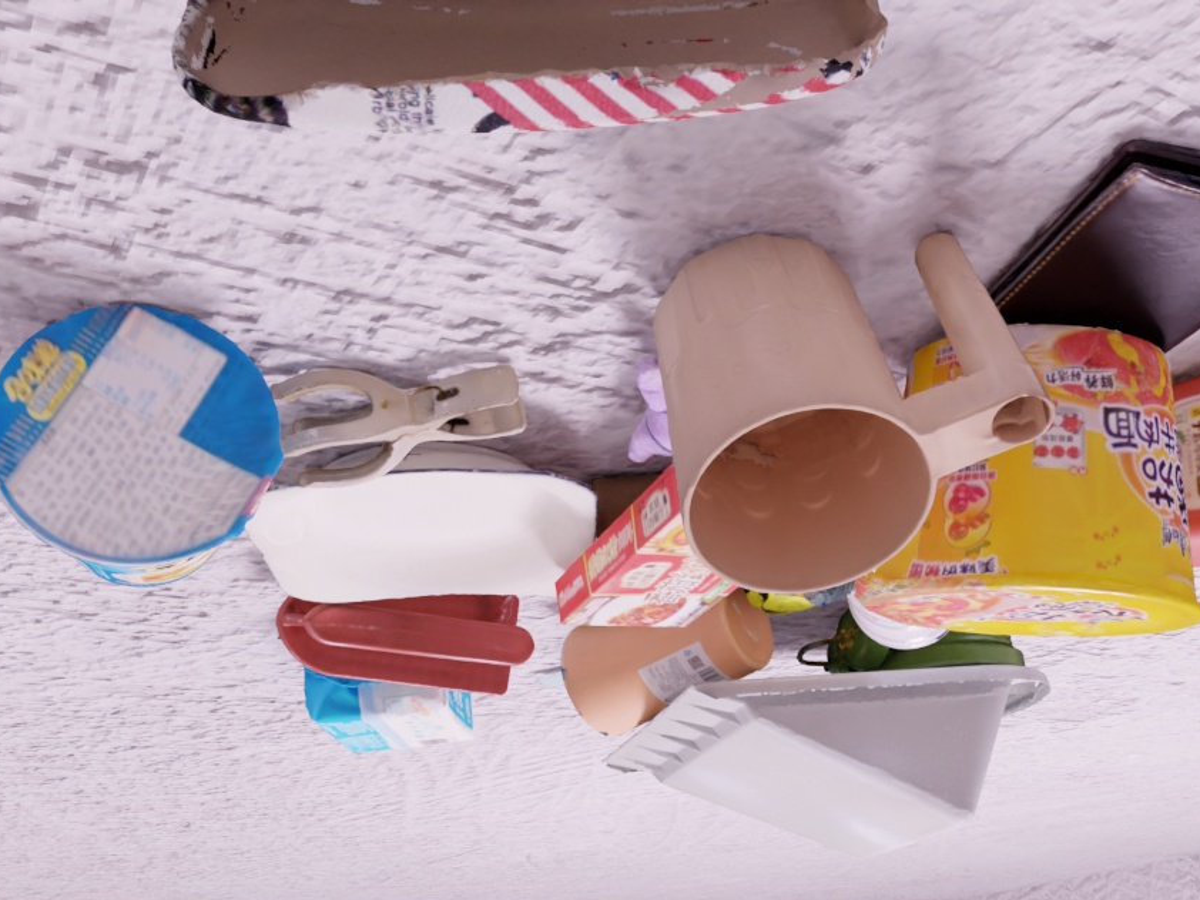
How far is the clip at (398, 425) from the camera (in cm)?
55.8
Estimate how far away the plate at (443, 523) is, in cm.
64.5
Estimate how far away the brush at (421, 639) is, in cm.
75.7
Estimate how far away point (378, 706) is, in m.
0.844
